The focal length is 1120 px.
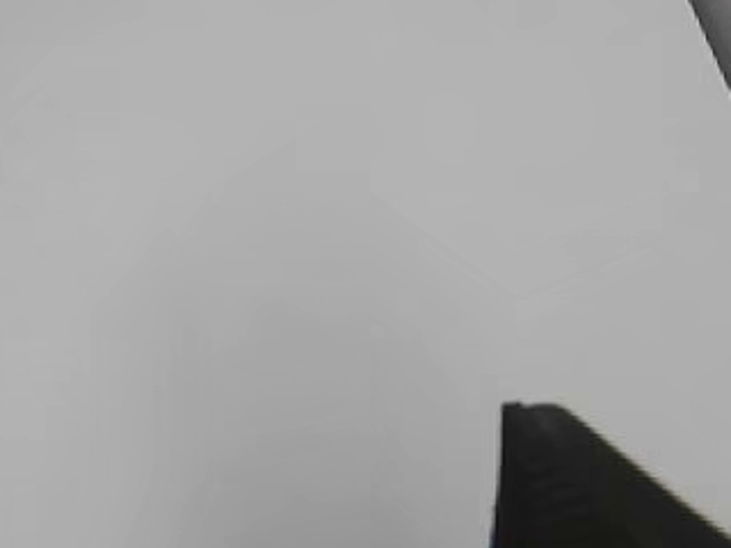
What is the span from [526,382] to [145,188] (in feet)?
0.539

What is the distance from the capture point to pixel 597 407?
16.32 inches

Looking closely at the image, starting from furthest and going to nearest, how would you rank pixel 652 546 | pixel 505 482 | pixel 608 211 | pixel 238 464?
pixel 608 211
pixel 238 464
pixel 505 482
pixel 652 546

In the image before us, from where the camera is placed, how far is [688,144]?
493mm

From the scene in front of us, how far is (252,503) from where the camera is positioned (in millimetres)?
374

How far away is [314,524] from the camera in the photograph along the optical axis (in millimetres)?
373

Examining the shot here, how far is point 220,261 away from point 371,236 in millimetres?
61

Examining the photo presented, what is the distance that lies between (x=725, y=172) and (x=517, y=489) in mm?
400

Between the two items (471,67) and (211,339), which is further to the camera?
(471,67)

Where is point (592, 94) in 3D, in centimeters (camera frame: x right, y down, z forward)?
(9.8, -7.8, 50.3)

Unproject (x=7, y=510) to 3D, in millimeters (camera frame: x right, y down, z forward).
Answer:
(-117, 78, 358)

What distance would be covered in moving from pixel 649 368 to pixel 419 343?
8.4 centimetres

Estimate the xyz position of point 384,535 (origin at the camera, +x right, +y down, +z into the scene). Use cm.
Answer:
(0.6, 8.6, 37.5)

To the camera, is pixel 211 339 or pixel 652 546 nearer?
pixel 652 546

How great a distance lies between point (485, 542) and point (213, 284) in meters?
0.134

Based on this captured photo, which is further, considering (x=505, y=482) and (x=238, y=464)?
(x=238, y=464)

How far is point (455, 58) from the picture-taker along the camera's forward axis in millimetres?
505

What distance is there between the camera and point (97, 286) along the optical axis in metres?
0.411

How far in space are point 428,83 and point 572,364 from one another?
14.4 cm

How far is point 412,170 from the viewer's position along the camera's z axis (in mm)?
465

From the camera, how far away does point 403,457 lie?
391mm

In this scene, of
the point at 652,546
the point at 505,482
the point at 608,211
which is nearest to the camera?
the point at 652,546

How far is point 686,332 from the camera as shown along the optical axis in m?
0.438
